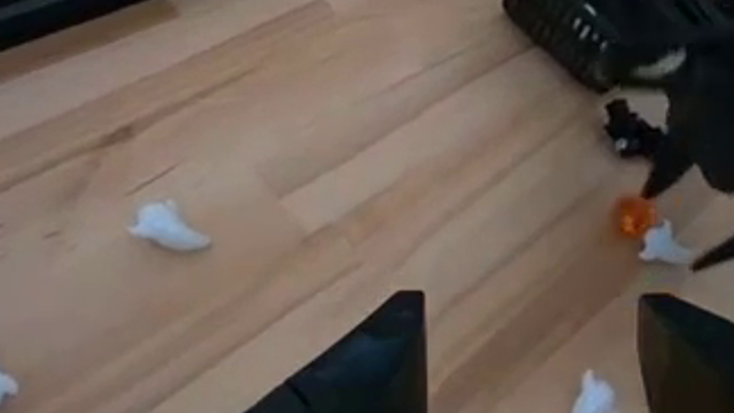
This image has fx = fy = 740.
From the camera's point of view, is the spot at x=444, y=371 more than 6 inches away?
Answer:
yes
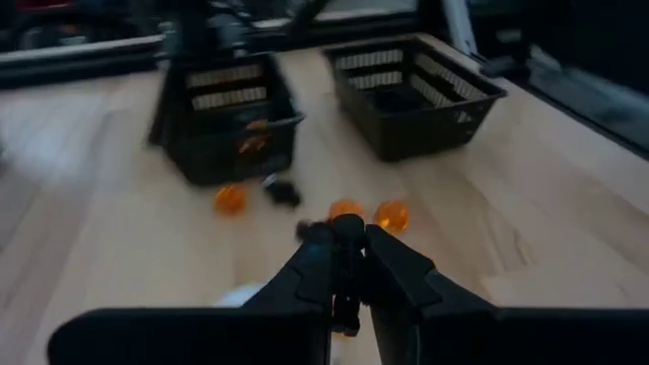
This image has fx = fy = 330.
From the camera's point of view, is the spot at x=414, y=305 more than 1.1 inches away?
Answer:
yes
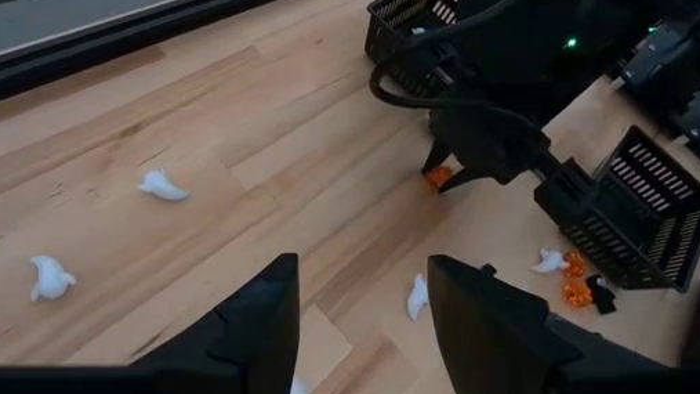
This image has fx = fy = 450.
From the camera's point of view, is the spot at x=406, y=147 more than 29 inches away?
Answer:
no
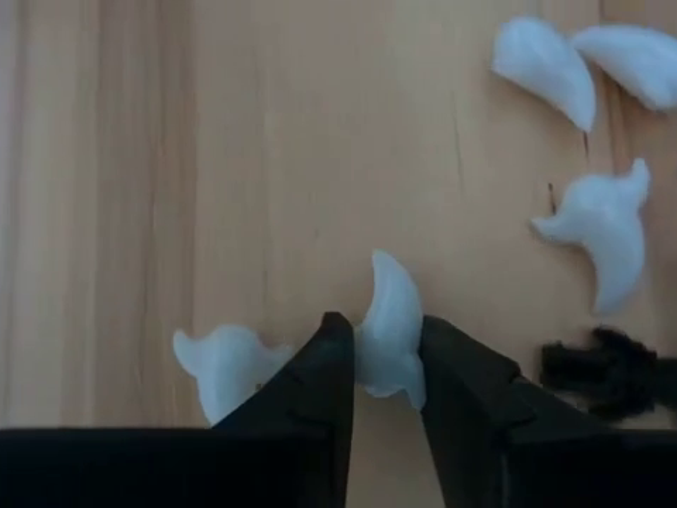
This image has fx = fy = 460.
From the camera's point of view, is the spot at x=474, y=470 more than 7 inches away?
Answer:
no
